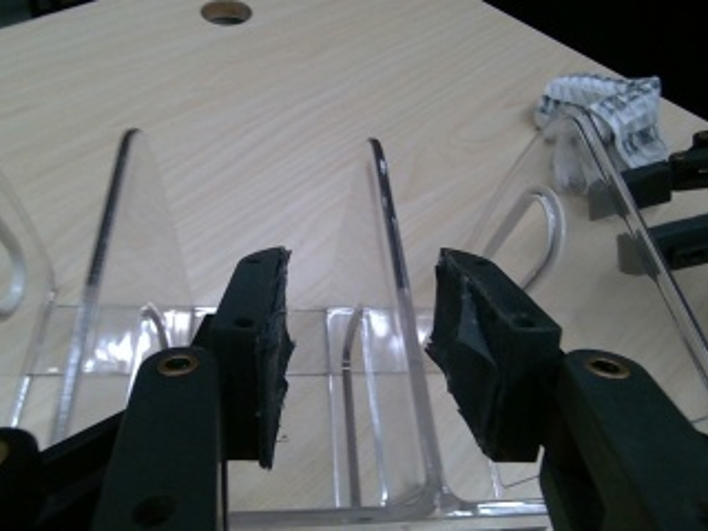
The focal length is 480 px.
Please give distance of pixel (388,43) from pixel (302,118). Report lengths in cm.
14.4
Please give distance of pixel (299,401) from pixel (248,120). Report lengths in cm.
22.7
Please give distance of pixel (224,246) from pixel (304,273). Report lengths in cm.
5.4
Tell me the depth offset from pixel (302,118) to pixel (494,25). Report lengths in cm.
12.3
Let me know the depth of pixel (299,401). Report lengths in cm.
25.0
